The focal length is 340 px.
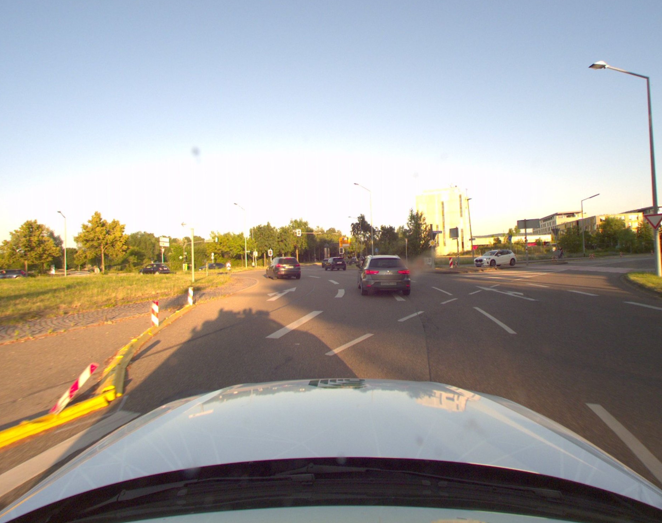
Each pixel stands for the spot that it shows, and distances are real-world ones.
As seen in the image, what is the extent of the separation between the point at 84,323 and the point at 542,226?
110 ft

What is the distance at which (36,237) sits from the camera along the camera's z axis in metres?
53.7

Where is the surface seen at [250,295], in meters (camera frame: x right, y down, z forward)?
(-3.01, 1.23, 12.97)

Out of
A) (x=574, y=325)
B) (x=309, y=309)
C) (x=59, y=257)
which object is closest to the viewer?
(x=574, y=325)

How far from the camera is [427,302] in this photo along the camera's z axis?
1010 cm

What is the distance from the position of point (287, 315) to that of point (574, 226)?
69.2 m

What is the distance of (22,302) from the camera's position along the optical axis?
9.93 m

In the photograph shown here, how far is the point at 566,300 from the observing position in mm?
10026

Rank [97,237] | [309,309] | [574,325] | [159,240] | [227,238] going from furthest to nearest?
[227,238], [97,237], [159,240], [309,309], [574,325]

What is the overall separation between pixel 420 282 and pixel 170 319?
12607mm

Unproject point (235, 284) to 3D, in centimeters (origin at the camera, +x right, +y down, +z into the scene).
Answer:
(-481, 111, 1738)

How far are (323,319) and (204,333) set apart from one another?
2.51 metres

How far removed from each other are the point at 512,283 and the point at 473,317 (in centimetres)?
927

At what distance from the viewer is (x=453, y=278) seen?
19.3 metres

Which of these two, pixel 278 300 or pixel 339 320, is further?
pixel 278 300

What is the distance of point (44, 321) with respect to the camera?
25.5 ft

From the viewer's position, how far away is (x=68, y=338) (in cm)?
640

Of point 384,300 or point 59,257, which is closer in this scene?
point 384,300

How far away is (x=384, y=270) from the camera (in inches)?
441

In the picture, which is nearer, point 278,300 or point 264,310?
point 264,310

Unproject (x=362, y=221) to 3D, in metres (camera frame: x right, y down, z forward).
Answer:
(7.10, -9.04, 77.10)

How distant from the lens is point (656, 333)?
5.95 meters

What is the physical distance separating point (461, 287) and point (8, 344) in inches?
540
